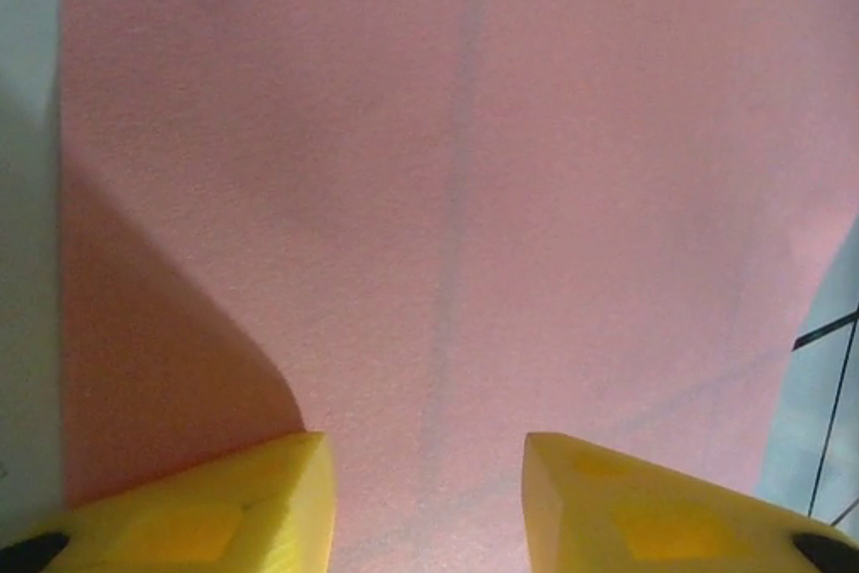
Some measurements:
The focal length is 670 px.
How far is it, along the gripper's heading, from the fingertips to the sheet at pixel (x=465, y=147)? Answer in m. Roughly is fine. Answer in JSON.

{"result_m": 0.02}

